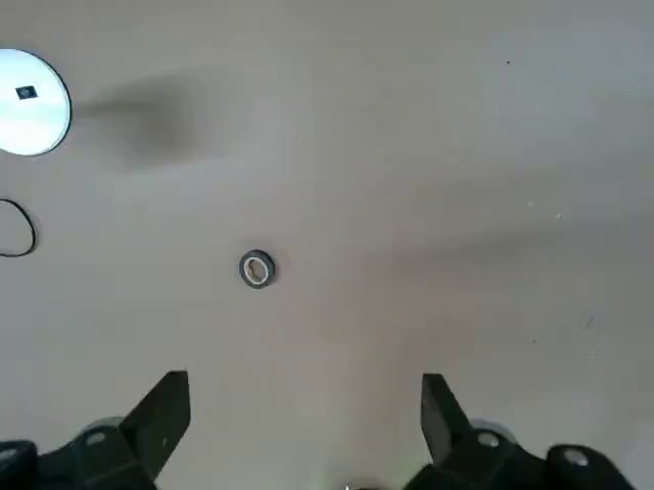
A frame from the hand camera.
Using depth, how far is the spot at pixel (310, 405) from the spot at pixel (294, 96)? Use a full sentence.
Answer: The estimated distance from the spot at pixel (294, 96) to the spot at pixel (310, 405) is 47.1 centimetres.
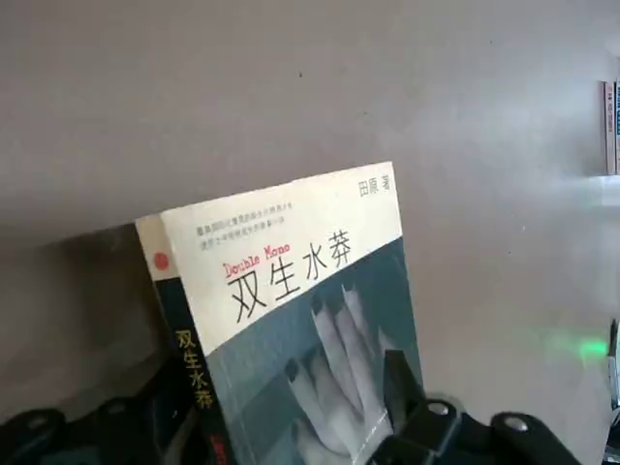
Using depth, how far is the spot at pixel (457, 355) from the spot at pixel (218, 69)? Use a full sentence.
Answer: The estimated distance from the spot at pixel (218, 69) to the spot at pixel (457, 355) is 30.0 centimetres.
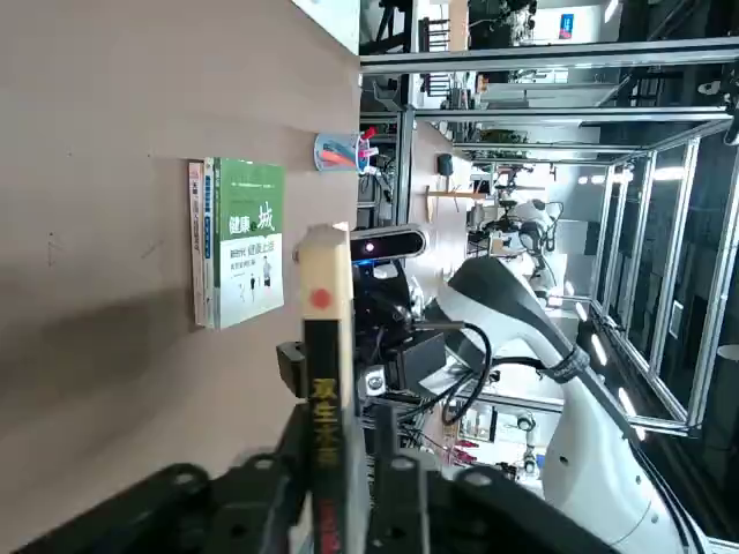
Using depth, how far is the spot at pixel (125, 80) from the spot at pixel (136, 284)? Use a full sentence.
Answer: The estimated distance from the spot at pixel (136, 284) to the spot at pixel (125, 80) is 23.2 centimetres.
